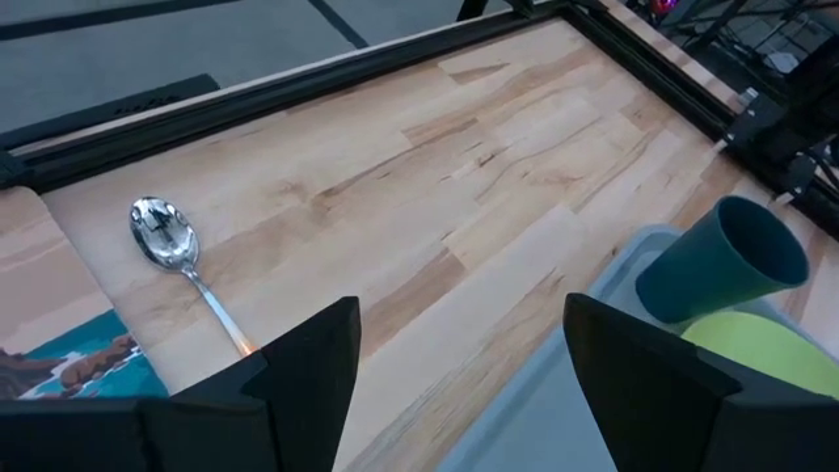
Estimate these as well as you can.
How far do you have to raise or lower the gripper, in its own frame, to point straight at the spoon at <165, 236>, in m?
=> Down: 0.037 metres.
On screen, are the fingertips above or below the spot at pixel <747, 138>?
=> Below.
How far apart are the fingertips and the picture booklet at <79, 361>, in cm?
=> 25.0 centimetres.
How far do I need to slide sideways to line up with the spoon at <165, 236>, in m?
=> Left: 0.180 metres.
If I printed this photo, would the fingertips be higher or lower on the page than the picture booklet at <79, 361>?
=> Higher.
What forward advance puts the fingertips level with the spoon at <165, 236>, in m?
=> 0.164 metres.
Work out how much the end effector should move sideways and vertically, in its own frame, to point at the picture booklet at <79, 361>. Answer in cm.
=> Left: 20.8 centimetres, then down: 9.2 centimetres.
